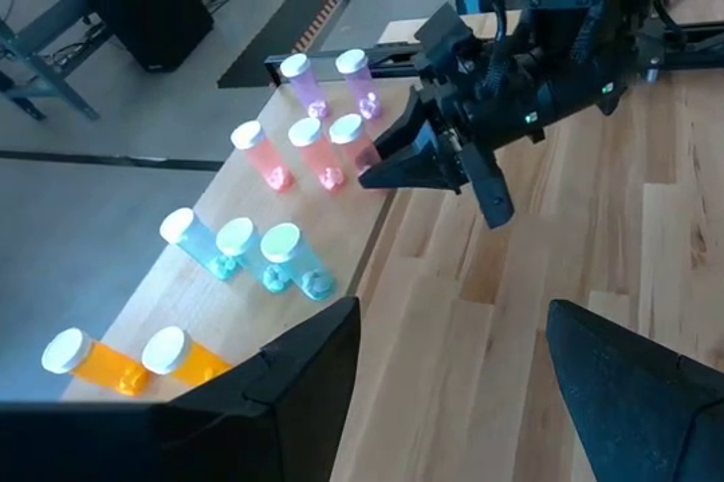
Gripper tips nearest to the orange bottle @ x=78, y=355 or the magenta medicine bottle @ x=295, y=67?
the orange bottle
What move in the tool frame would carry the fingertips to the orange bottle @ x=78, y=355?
left by 8.6 inches; down by 3.8 inches; forward by 4.8 inches
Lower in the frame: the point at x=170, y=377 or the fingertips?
the point at x=170, y=377
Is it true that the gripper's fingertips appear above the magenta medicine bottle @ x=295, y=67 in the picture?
no
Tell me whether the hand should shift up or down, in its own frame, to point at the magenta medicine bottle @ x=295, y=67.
up
